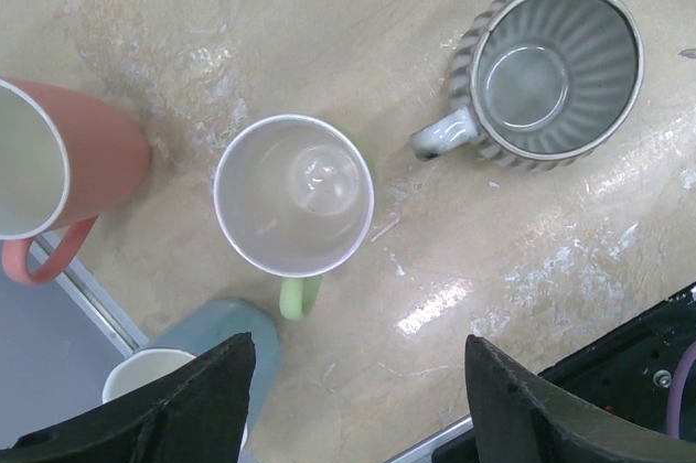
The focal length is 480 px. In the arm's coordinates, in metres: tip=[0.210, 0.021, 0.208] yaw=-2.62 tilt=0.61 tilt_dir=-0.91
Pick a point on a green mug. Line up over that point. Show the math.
Green mug: at (293, 186)
Spot straight below the gripper: (395, 237)
Offset right in the image ≈ -0.071 m
Offset up in the image ≈ 0.035 m
Image right, in the arm's axes = (cos(yaw), sin(yaw)) = (cos(-2.62), sin(-2.62)) = (-0.867, -0.498)
Image up, in the arm's axes = (-sin(yaw), cos(yaw)) = (0.498, -0.867)
Move = offset right × image right + offset up × image up = -0.071 × (-0.867, -0.498) + 0.035 × (0.498, -0.867) = (0.079, 0.005) m
New position = tip + move = (0.210, 0.021) + (0.079, 0.005) = (0.289, 0.026) m
Length of the move = √(0.079² + 0.005²) = 0.079 m
Lined up already (within 0.02 m)? 0.079 ≥ 0.02, so no
